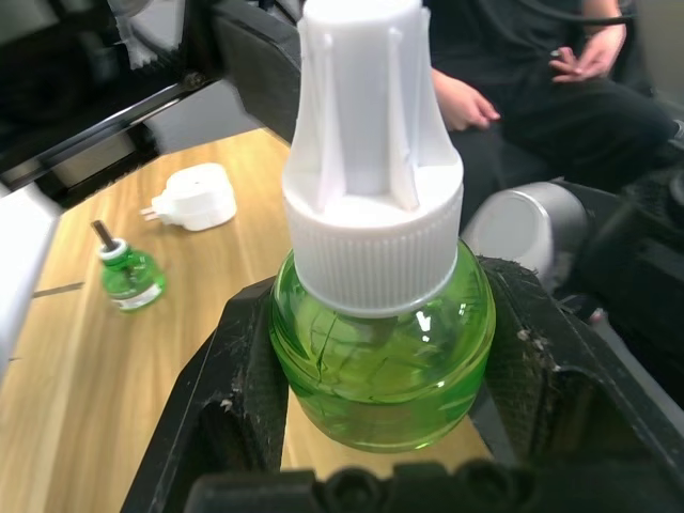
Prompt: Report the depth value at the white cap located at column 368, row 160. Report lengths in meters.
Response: 0.059 m from the camera.

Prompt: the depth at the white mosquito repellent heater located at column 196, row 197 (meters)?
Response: Somewhere near 0.369 m.

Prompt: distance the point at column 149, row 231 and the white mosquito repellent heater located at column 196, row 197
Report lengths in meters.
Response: 0.064 m

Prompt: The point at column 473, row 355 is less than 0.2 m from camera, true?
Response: Yes.

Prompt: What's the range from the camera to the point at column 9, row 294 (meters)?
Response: I'd estimate 0.354 m.

